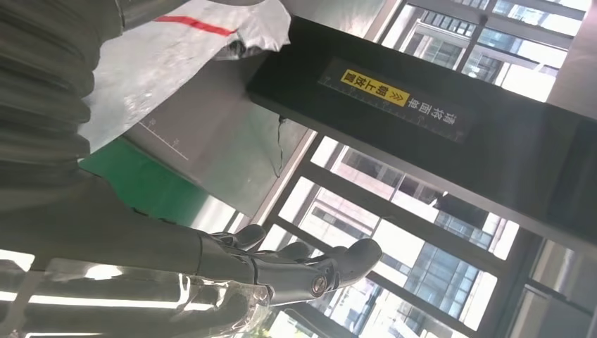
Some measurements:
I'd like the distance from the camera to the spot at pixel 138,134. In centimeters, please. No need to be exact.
That's 31 centimeters.
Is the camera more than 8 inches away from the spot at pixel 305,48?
Yes
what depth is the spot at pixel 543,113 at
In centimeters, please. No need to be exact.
36 centimeters from the camera.
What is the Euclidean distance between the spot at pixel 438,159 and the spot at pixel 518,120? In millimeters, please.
approx 108 millimeters
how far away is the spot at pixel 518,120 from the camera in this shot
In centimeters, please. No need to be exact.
36 centimeters.
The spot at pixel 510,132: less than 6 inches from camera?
No
